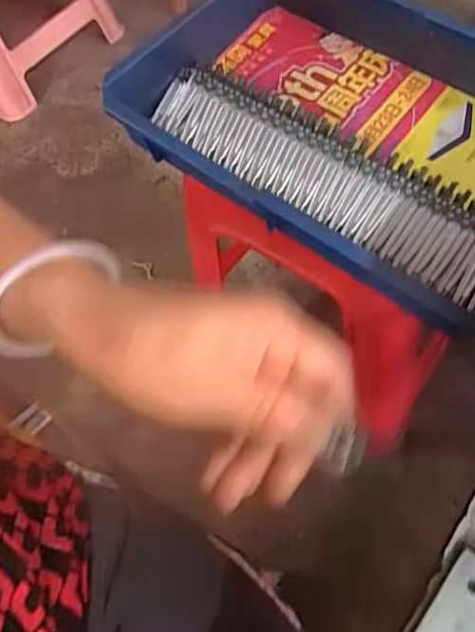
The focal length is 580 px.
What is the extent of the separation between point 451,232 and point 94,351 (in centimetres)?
34.2

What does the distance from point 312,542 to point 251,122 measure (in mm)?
586

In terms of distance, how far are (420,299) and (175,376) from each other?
252mm

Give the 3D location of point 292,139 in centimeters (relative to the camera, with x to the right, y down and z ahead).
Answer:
(5.7, -17.5, 54.6)

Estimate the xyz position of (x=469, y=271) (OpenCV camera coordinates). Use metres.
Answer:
(0.201, -0.040, 0.472)

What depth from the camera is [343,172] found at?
1.712ft

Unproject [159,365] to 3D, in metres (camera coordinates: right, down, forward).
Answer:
(-0.030, 0.018, 0.258)

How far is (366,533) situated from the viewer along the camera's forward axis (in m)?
0.829

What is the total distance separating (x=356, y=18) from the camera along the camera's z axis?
599 mm

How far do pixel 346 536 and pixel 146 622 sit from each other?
19.94 inches

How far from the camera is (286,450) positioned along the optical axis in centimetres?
26.4

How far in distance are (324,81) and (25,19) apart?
120.4 centimetres

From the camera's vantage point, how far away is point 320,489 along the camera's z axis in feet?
2.944

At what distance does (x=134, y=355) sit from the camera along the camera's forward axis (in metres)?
0.259

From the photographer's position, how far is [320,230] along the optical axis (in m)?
0.459

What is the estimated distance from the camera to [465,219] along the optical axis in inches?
18.82

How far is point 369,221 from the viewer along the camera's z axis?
1.672ft
